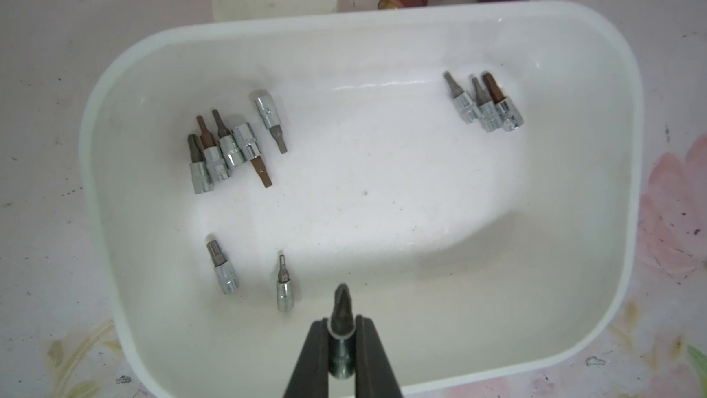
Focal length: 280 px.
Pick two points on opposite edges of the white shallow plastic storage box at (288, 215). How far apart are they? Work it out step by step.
True size ≈ 24.5 cm
Endpoints: (93, 237), (638, 177)
Size in pixels = sqrt((638 - 93)^2 + (237 - 177)^2) = 548 px
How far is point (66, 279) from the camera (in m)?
0.18
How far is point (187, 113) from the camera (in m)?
0.16
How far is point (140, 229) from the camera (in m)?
0.13
